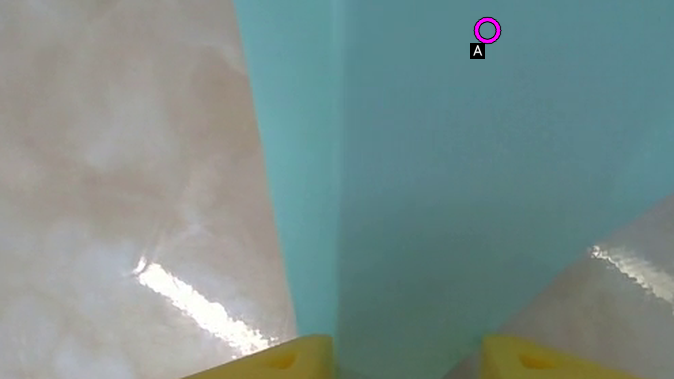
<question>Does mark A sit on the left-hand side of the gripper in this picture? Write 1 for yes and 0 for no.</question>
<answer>0</answer>
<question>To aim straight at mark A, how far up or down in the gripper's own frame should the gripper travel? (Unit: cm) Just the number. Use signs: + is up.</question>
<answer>+4.9</answer>
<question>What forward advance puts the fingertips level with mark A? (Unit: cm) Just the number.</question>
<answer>3.8</answer>
